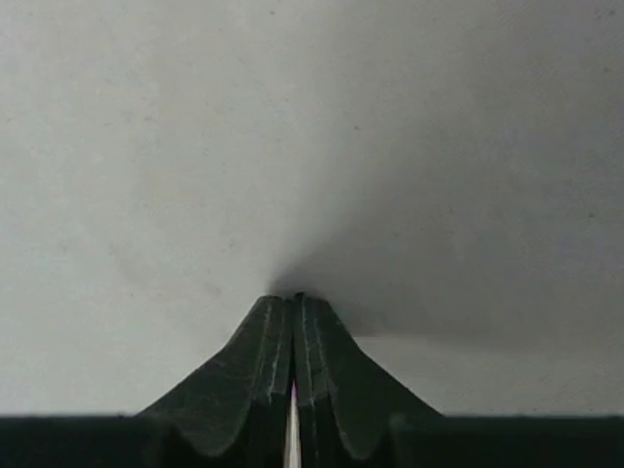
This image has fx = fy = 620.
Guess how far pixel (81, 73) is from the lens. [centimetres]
12.2 centimetres

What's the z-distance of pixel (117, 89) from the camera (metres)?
0.123 metres

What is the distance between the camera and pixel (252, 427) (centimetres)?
7.3 centimetres

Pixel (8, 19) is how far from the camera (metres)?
0.119 metres

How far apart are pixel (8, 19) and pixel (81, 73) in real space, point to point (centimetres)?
1.7 centimetres

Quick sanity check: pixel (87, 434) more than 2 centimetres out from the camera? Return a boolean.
true

